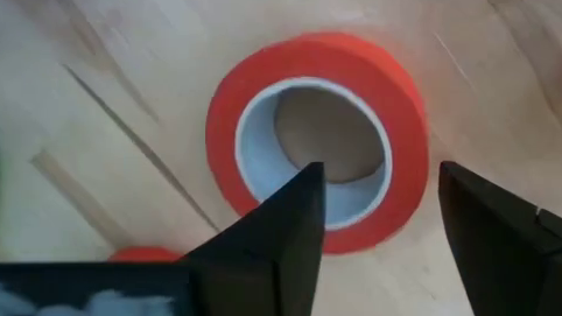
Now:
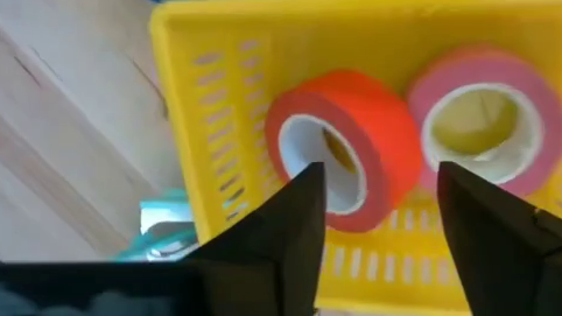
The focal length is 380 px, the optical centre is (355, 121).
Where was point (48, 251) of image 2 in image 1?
out of view
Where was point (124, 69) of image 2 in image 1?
out of view
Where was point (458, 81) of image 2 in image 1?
out of view
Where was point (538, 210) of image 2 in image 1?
on the gripper
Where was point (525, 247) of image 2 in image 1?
on the gripper
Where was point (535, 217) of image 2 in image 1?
on the gripper
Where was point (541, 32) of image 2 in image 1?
out of view
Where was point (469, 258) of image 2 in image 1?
on the gripper
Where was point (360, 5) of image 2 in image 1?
out of view
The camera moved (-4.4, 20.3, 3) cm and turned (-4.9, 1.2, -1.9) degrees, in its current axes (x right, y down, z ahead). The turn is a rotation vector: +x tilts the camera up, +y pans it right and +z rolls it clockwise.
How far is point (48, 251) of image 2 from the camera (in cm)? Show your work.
In image 1: out of view, so can't triangulate
Depth by eye ≈ 23.8 cm
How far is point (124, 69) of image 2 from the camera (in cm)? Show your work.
In image 1: out of view, so can't triangulate
Depth by eye ≈ 18.4 cm
